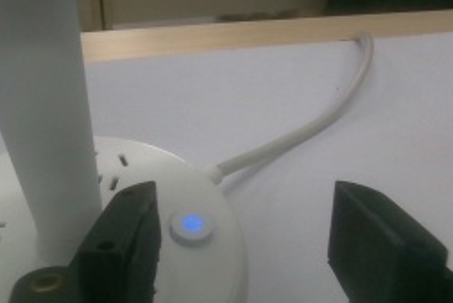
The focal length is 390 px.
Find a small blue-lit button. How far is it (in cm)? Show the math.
Location: (190, 225)
Edge pixels: (170, 228), (212, 228)
Size in pixels = 212 - 170 = 42 px
Real size ≈ 1.4 cm
Depth = focal length * real size / size in pixels = 390 * 1.4 / 42 = 13.0 cm
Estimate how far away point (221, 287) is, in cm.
12.2
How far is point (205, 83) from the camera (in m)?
0.27
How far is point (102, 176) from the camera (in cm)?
15.2
